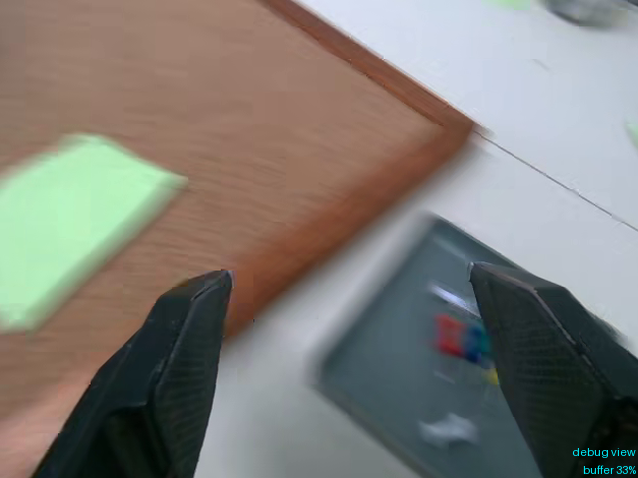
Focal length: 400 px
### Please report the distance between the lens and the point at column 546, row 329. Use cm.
6.9 centimeters

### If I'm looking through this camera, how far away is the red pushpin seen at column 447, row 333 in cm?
15.9 centimeters

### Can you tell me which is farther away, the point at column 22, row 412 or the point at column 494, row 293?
the point at column 22, row 412

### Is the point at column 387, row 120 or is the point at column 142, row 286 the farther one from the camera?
the point at column 387, row 120

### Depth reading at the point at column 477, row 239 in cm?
19.1 centimeters

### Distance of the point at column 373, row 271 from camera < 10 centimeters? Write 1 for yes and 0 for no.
0

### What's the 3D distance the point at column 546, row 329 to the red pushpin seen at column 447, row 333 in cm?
9.4 centimeters

